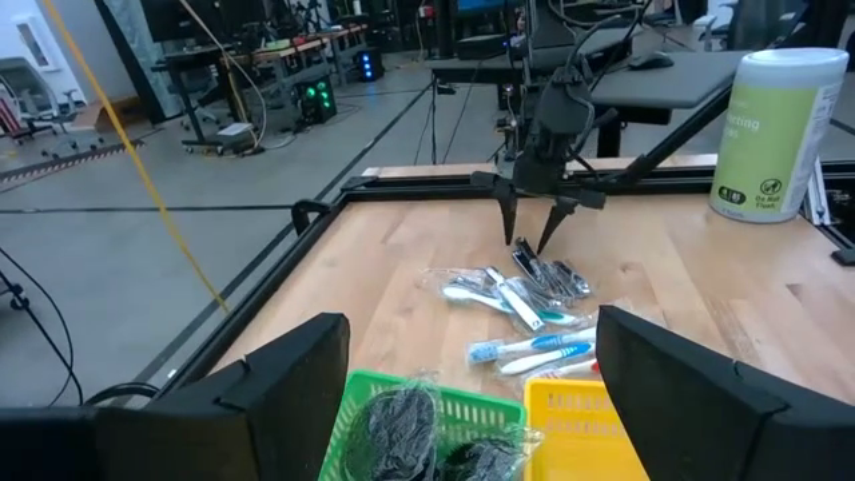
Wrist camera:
How far are you from the green tray at (476, 414)? Measure from the fingertips. [mm]
257
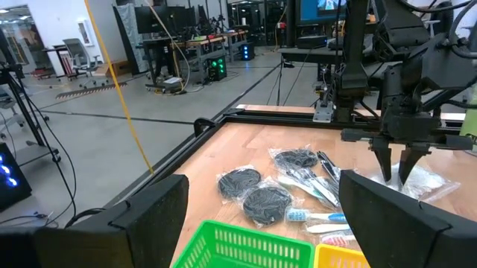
How far are you from the bagged dark disc at (239, 179)? Measure from the fingertips. [mm]
393
